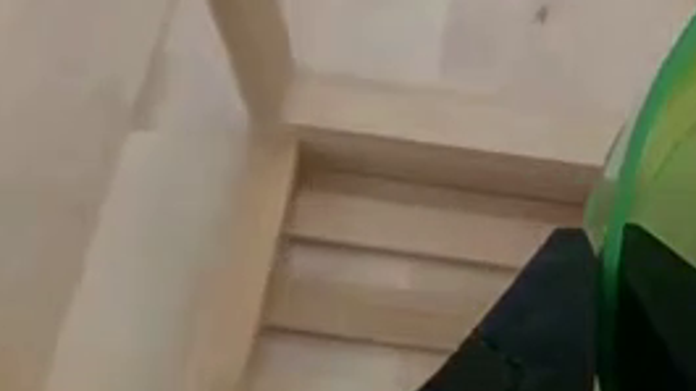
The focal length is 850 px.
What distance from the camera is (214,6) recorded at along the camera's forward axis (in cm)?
19.9

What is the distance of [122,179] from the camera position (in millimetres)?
274

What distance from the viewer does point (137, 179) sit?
273mm

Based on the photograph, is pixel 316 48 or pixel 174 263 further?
pixel 316 48

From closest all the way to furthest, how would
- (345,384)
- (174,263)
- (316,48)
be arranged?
(345,384)
(174,263)
(316,48)

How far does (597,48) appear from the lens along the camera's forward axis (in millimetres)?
280

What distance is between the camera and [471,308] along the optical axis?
246 mm

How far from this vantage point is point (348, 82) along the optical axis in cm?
25.0

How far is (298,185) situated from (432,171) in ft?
0.131

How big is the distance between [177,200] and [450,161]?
0.084 m

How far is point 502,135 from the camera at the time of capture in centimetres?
24.1

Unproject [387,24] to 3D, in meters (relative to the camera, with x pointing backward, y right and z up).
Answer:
(-0.290, 0.014, 0.059)

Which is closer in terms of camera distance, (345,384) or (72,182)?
(345,384)

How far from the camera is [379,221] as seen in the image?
25.9 centimetres

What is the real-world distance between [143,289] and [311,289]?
4.8cm

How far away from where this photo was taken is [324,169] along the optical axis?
0.264m

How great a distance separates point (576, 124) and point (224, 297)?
110 millimetres

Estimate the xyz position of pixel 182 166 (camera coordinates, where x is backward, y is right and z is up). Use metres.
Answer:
(-0.274, -0.049, 0.010)

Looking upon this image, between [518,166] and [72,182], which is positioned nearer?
[518,166]

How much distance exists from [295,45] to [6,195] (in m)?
0.098

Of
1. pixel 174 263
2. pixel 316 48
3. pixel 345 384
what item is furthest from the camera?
pixel 316 48

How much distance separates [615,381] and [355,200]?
6.99 inches

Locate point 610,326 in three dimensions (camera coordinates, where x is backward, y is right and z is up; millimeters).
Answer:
(-85, 27, -14)
